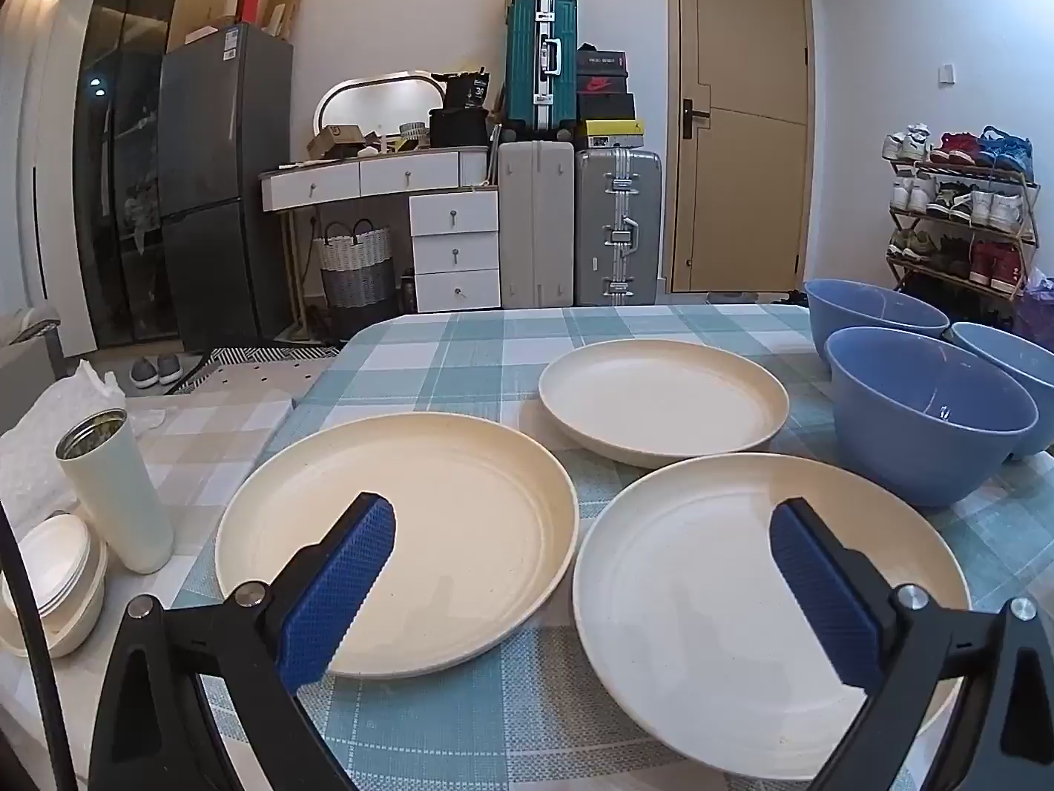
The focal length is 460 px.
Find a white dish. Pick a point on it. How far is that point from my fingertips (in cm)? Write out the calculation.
Where the fingertips would meet: pixel (579, 484), depth ≈ 13.1 cm
White dish: pixel (636, 401), depth ≈ 45.4 cm
Forward = object depth - fingertip depth = 45.4 - 13.1 = 32.3 cm
Right of the fingertips ≈ 5.6 cm
Down from the fingertips ≈ 0.1 cm
Distance = √(forward² + right² + down²) = √(32.3² + 5.6² + 0.1²) = 32.8 cm
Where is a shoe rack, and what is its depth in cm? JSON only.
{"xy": [908, 267], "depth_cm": 185.5}
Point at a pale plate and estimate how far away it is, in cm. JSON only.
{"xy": [698, 639], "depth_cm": 19.8}
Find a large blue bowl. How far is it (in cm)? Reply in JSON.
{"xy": [929, 418], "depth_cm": 22.0}
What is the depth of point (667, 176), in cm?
275.4
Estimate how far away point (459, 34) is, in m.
2.05
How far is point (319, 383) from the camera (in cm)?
48.7
